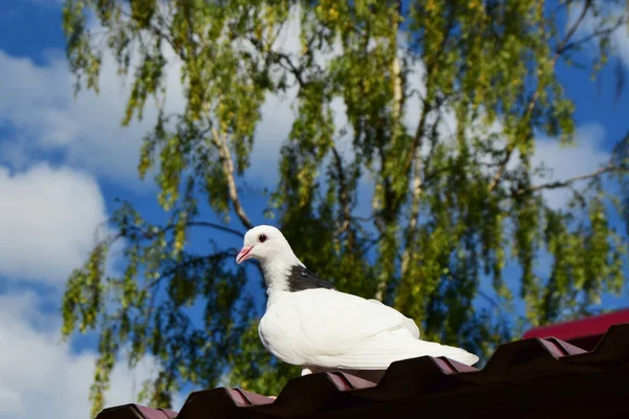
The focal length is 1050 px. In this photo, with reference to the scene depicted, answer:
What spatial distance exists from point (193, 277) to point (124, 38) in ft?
11.9

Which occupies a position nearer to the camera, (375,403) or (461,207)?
(375,403)

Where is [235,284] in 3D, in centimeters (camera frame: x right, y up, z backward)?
(-111, -105, -1477)

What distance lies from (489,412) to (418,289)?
9.95m

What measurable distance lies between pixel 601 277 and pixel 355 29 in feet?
15.2

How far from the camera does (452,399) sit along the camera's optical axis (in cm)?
278

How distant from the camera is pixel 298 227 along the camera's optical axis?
44.9 ft

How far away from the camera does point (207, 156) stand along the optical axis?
14.9m

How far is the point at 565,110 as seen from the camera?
14.5 m

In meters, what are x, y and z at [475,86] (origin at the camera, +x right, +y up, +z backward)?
(2.11, 1.62, -13.77)

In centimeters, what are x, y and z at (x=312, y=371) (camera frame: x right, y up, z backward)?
(-1, -61, -392)

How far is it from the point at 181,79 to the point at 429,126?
350 centimetres

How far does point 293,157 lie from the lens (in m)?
14.1

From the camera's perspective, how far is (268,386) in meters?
12.9

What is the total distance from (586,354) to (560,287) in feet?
38.6

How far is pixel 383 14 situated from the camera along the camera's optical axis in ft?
46.5

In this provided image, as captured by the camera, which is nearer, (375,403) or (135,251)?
(375,403)

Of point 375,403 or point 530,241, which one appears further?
point 530,241

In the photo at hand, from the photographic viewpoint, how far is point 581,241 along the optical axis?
14.2 meters

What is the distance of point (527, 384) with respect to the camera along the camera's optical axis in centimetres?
269

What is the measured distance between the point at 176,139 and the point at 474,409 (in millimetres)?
12102
